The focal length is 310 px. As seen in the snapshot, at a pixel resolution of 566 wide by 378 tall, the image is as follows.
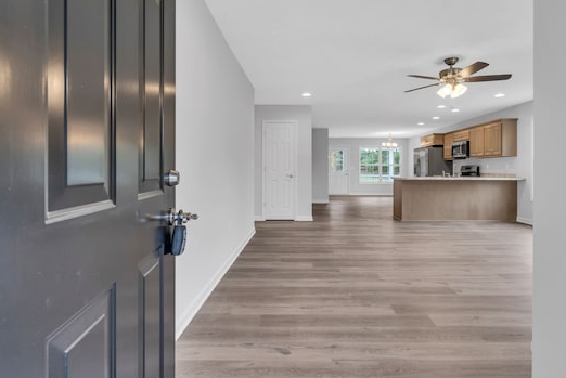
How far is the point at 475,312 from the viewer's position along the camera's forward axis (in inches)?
85.5

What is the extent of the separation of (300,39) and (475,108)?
16.4 feet

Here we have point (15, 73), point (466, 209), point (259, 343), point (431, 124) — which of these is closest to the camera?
point (15, 73)

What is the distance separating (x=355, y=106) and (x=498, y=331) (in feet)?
16.6

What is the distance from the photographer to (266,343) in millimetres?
1870

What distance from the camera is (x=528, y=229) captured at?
16.7 ft

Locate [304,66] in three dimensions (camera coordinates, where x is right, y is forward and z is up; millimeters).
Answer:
(283, 3830, 1569)

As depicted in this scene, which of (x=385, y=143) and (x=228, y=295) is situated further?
(x=385, y=143)

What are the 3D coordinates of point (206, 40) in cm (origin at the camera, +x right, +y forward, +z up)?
(-60, 245, 119)

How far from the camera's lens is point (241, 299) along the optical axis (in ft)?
8.18

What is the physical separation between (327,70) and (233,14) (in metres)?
1.72

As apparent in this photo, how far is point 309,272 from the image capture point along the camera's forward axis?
122 inches

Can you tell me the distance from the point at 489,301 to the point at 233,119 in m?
2.97

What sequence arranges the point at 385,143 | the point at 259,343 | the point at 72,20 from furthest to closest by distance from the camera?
the point at 385,143 → the point at 259,343 → the point at 72,20

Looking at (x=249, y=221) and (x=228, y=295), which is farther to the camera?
(x=249, y=221)

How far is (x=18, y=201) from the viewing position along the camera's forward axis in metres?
0.41

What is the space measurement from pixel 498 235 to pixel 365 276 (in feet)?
10.4

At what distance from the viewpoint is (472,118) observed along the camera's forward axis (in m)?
7.31

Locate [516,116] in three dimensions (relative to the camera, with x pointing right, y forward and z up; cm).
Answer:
(471, 575, 146)

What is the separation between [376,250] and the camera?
12.8ft

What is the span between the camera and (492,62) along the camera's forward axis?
3447 mm

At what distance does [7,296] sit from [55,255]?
9 centimetres
